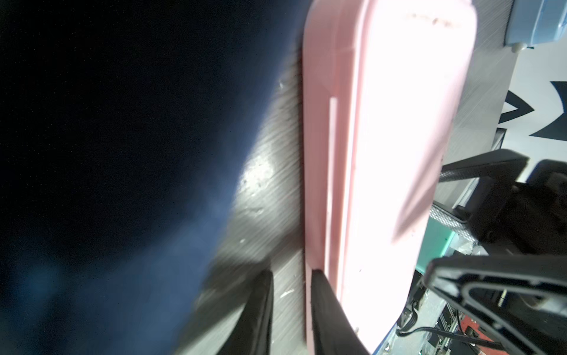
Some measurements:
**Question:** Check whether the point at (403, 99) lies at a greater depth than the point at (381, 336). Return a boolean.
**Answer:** False

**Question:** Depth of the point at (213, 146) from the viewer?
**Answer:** 6.3 centimetres

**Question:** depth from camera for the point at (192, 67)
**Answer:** 5.4 centimetres

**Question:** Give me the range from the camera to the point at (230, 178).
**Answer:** 7.0 centimetres

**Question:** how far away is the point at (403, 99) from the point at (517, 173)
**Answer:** 11.6 centimetres

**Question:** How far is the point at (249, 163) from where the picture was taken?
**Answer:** 7.3 centimetres

